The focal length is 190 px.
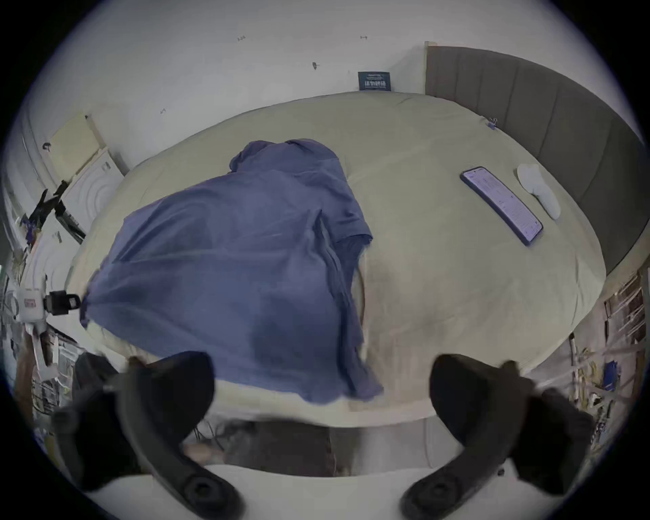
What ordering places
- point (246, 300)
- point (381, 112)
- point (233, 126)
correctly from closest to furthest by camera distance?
1. point (246, 300)
2. point (381, 112)
3. point (233, 126)

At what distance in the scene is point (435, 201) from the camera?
0.749 ft

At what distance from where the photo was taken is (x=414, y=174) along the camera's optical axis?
261 mm

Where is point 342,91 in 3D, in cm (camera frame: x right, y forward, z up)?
(9.2, 77.1, 91.1)

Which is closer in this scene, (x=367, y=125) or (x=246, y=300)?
(x=246, y=300)

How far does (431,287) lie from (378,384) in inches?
4.12

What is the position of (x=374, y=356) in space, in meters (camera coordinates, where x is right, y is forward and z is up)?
(0.043, 0.151, -0.084)

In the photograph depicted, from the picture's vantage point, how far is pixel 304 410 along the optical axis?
13.9 cm

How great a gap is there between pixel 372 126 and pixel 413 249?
34.9 centimetres

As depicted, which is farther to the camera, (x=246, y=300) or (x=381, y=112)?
(x=381, y=112)

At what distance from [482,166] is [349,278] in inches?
13.32

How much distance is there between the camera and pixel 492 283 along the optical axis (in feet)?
0.522

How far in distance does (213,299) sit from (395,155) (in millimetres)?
352

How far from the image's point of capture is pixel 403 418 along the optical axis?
0.120m

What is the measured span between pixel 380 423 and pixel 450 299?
5.24 inches

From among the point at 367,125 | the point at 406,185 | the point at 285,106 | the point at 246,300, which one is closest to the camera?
the point at 246,300

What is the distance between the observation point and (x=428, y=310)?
0.162 meters

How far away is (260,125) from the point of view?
531 mm

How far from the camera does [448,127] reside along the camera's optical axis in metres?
0.340

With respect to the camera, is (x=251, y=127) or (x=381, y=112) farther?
(x=251, y=127)

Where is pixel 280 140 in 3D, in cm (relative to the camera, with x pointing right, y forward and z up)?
(-10.7, 39.6, 28.8)

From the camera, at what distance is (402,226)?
21.5cm

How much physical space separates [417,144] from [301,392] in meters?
0.433
